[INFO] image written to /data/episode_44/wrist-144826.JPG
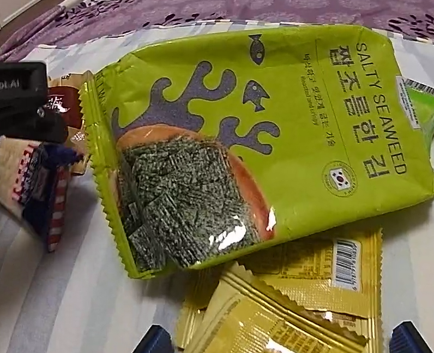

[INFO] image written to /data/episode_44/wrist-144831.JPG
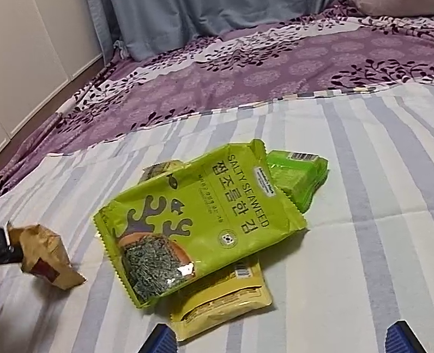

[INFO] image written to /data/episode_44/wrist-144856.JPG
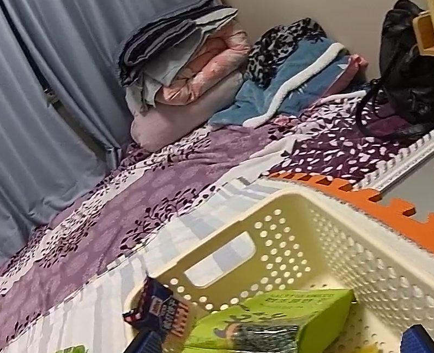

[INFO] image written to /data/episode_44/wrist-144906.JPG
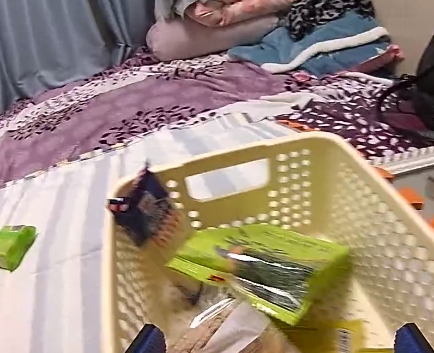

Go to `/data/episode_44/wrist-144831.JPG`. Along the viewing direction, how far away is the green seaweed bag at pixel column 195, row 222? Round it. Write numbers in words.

twenty-four centimetres

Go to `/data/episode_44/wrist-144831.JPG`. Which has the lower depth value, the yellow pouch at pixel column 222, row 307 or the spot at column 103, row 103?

the yellow pouch at pixel column 222, row 307

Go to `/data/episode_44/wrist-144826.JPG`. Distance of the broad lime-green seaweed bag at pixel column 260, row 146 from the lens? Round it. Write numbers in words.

twelve centimetres

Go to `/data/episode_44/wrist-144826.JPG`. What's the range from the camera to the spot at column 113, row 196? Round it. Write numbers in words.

thirteen centimetres

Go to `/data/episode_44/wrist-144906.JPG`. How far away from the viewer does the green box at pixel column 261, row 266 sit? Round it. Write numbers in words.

seventeen centimetres

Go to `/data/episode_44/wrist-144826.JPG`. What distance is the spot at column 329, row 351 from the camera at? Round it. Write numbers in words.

eight centimetres

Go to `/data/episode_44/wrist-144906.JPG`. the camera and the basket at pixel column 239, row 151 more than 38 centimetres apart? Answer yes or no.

no

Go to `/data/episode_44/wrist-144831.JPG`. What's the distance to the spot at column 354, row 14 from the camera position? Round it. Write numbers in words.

one hundred sixteen centimetres

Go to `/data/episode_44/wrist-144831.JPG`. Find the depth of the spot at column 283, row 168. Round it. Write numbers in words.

thirty centimetres

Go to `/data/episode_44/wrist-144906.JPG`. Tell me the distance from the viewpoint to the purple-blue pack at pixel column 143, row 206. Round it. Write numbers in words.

twenty-four centimetres

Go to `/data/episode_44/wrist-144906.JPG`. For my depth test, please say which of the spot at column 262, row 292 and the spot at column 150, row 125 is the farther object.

the spot at column 150, row 125

